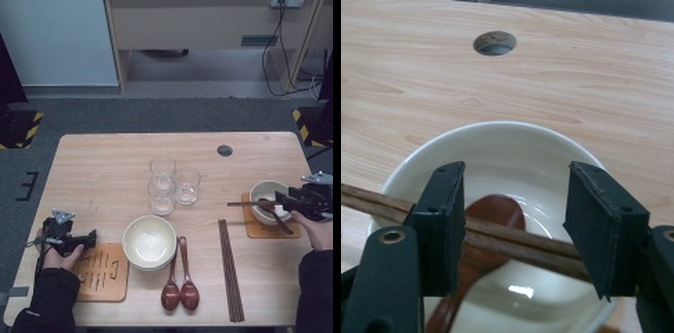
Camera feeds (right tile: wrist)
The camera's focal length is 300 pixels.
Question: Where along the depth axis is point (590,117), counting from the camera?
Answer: Roughly 26.9 cm.

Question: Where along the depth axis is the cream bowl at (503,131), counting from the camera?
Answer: Roughly 17.5 cm.

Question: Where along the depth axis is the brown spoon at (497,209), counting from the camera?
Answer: Roughly 19.1 cm.

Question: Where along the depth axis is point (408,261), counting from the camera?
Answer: Roughly 6.0 cm.

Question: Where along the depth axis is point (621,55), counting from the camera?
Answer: Roughly 32.0 cm.

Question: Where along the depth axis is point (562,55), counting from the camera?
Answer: Roughly 32.5 cm.

